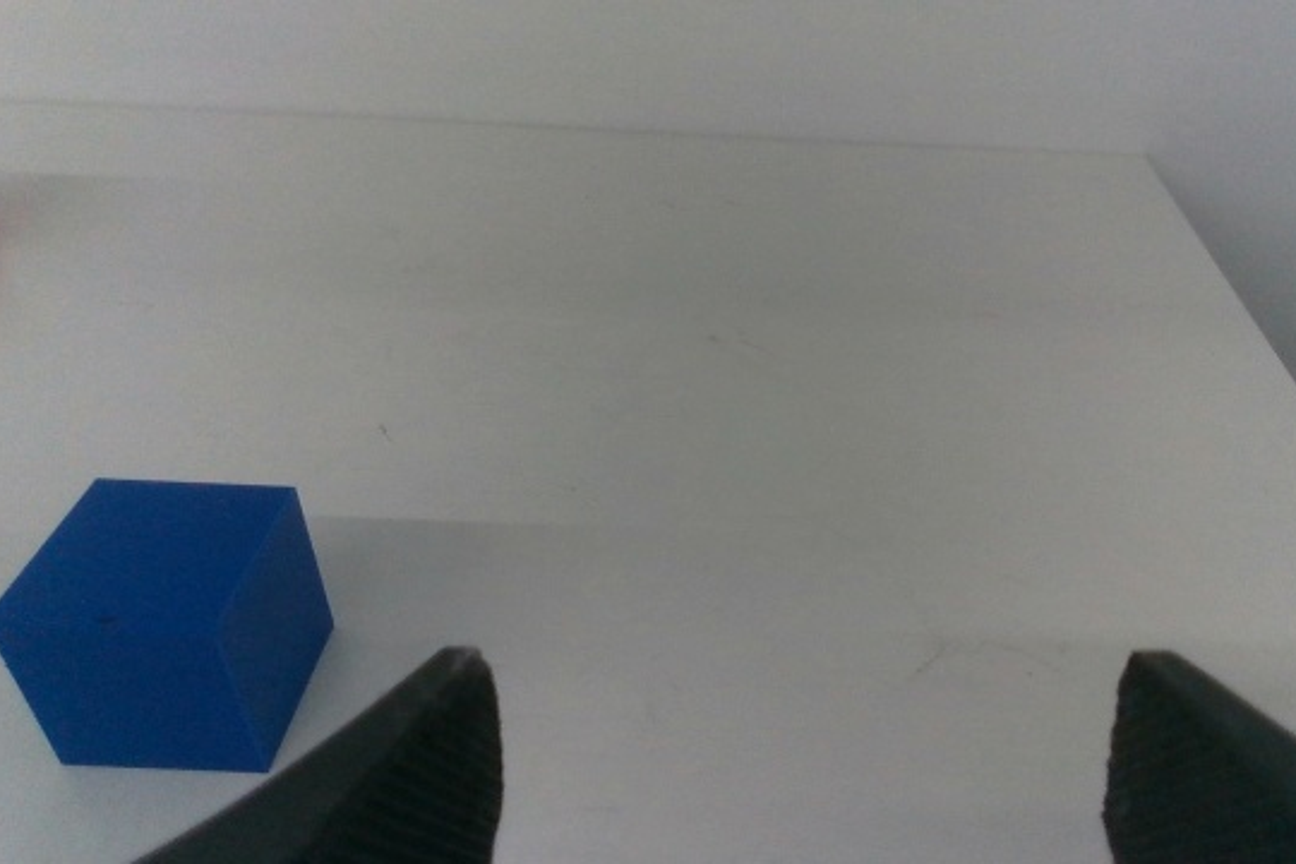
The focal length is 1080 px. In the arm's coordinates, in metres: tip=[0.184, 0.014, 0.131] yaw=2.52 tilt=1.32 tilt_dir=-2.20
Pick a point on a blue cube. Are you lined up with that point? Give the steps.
Blue cube: at (159, 622)
Where the gripper would land if lowered straight down: below the image
Offset right in the image ≈ -0.133 m
Offset up in the image ≈ 0.093 m
Image right, in the arm's axes = (cos(yaw), sin(yaw)) = (cos(2.52), sin(2.52)) = (-0.813, 0.582)
Image up, in the arm's axes = (-sin(yaw), cos(yaw)) = (-0.582, -0.813)
Move = offset right · image right + offset up · image up = -0.133 · (-0.813, 0.582) + 0.093 · (-0.582, -0.813) = (0.054, -0.153) m
Goal = tip + move = (0.184, 0.014) + (0.054, -0.153) = (0.238, -0.139) m
Length of the move = √(0.054² + (-0.153)²) = 0.162 m
Lined up (within 0.02 m)? 0.162 ≥ 0.02, so no
